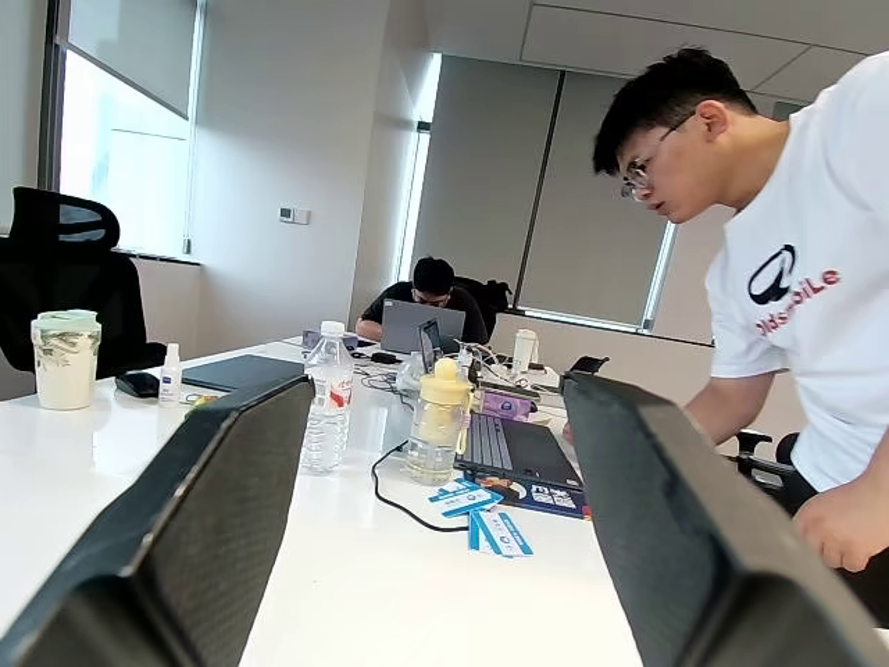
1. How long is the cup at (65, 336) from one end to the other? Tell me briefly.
It's about 0.157 m long.
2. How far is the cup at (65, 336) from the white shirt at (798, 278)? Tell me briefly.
Best guess: 1.111 m.
